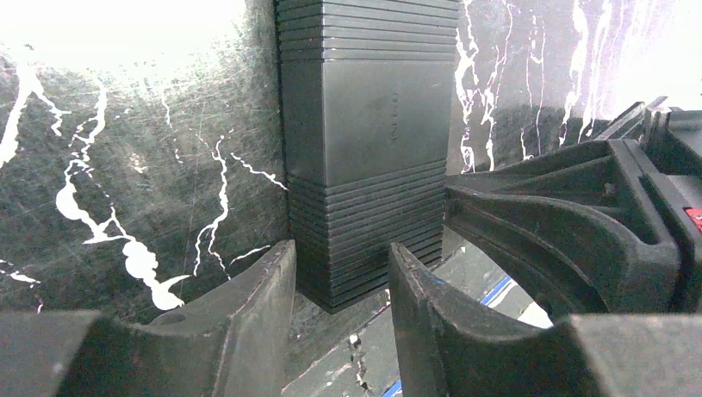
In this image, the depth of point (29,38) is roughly 8.7 centimetres.
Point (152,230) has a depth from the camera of 11.6 centimetres.
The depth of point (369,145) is 13.4 centimetres.
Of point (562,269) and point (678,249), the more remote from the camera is point (562,269).
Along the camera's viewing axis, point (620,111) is 36.9 centimetres out.
